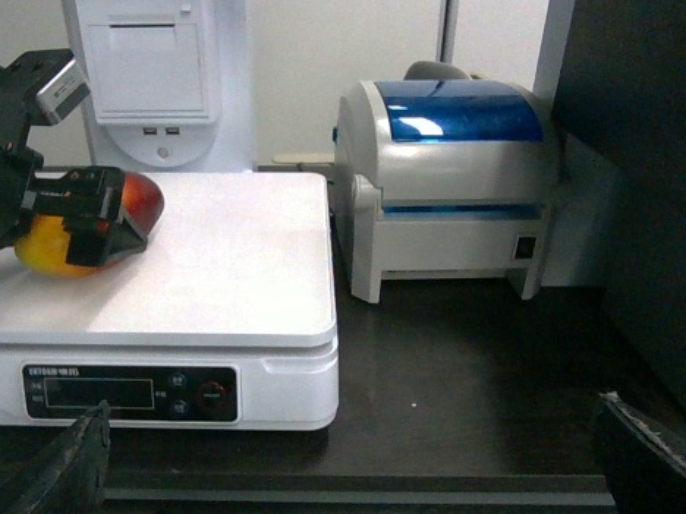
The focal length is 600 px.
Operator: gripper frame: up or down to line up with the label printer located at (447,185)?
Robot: Go down.
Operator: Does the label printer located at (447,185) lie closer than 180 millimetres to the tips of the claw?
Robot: No.
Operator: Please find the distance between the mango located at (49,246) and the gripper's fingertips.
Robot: I'd put it at 31 centimetres.
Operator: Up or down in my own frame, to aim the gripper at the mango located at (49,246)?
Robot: You'd move down.
